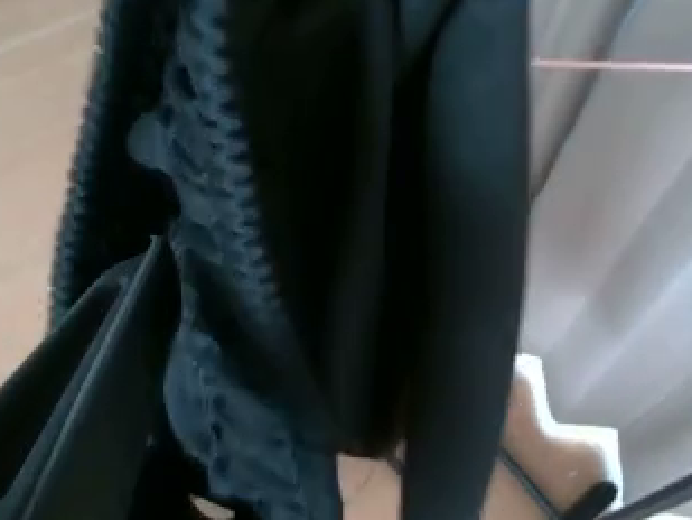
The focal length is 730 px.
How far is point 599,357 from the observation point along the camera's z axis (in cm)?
110.4

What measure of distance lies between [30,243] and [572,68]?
107.4cm

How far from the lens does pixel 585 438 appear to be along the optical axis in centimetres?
131.1

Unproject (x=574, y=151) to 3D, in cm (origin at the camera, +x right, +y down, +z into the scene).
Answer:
(27.9, -13.1, 88.4)

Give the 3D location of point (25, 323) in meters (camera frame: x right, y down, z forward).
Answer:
(-0.577, 0.118, 1.375)

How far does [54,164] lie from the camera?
5.028 ft

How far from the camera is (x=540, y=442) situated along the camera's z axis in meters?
1.304

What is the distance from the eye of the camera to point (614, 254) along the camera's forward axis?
1018 millimetres

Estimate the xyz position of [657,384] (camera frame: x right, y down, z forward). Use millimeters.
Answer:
(484, 192, 1101)

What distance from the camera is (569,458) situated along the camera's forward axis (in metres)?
1.289

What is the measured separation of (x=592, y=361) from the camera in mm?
1125

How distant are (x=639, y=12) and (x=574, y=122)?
17.3cm

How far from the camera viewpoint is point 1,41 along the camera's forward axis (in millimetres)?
1679

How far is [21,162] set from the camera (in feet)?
5.044

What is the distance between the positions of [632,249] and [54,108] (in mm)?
1211

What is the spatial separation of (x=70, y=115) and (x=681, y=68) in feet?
4.151
